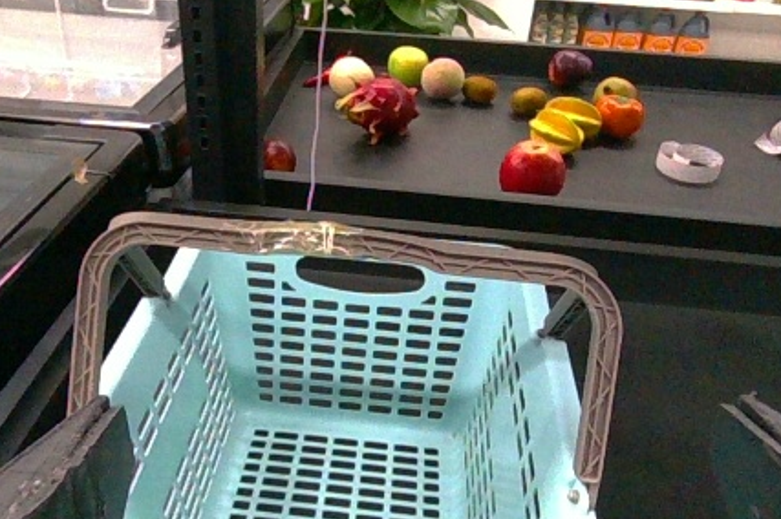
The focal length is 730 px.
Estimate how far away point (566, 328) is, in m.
0.482
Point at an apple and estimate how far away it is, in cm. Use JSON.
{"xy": [533, 169], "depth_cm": 108.3}
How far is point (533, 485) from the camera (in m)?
0.450
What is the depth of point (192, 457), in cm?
57.0
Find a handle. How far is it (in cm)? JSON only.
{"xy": [134, 233], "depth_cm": 39.4}
